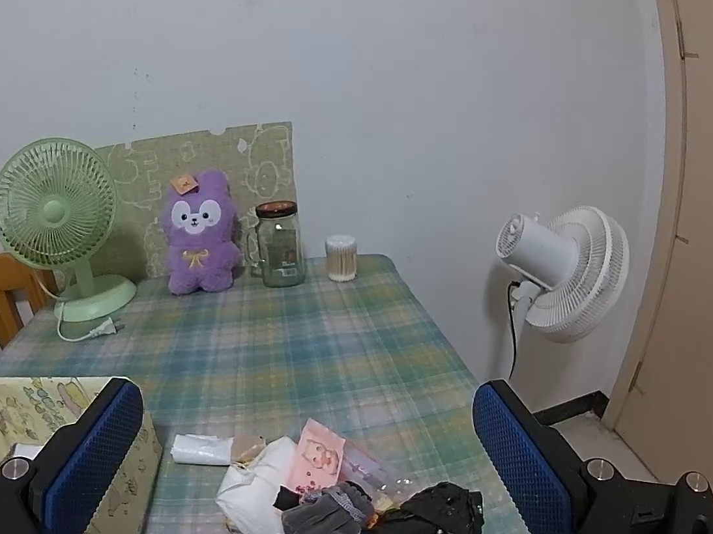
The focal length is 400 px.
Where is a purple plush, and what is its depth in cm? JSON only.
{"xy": [199, 218], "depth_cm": 68.8}
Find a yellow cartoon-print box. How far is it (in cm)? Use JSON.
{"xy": [4, 412], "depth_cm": 31.6}
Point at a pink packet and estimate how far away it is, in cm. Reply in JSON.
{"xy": [319, 453], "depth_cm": 29.6}
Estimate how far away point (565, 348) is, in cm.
100.9
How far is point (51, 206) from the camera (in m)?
0.516
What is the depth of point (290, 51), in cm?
67.0
